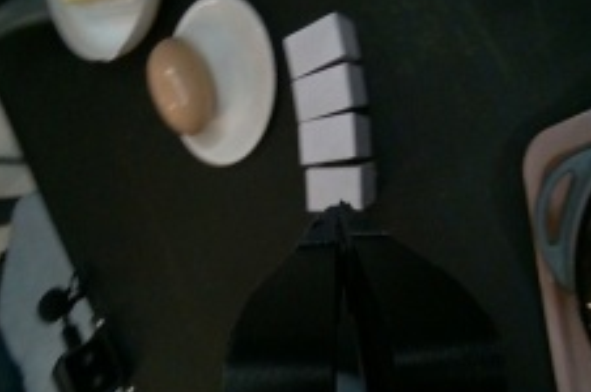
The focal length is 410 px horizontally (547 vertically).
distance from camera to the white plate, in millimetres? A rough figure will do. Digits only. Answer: 332
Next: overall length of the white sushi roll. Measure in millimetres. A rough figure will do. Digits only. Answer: 50
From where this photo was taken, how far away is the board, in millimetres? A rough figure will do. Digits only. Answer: 250
